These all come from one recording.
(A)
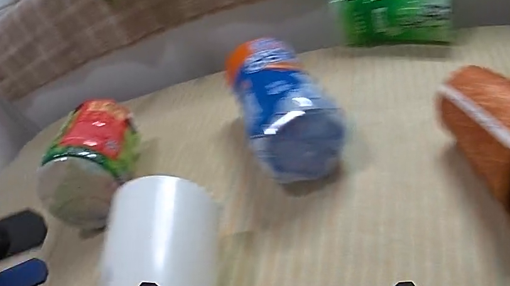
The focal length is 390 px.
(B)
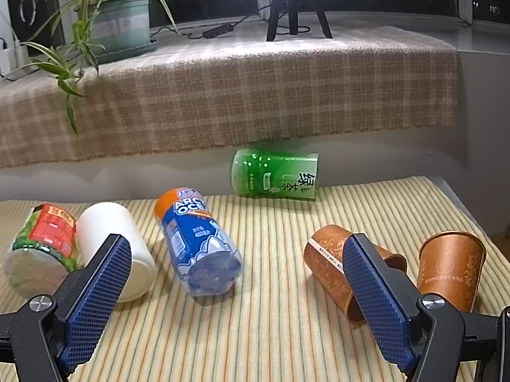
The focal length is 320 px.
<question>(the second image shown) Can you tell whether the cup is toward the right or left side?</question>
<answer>right</answer>
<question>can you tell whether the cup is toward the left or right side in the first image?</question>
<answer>left</answer>
